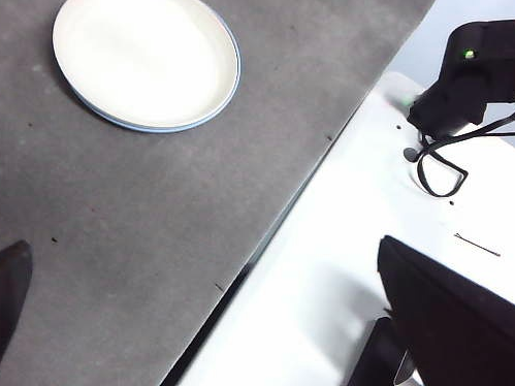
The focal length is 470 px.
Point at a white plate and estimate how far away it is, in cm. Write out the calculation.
Position in the image: (146, 52)
Endpoints: (59, 12), (232, 99)
Size in pixels = sqrt((232 - 59)^2 + (99 - 12)^2) = 194 px
Actual size ≈ 21.3 cm
Depth = focal length * actual size / size in pixels = 470 * 21.3 / 194 = 51.6 cm
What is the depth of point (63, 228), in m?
0.44
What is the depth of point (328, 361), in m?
0.43
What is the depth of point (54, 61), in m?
0.52
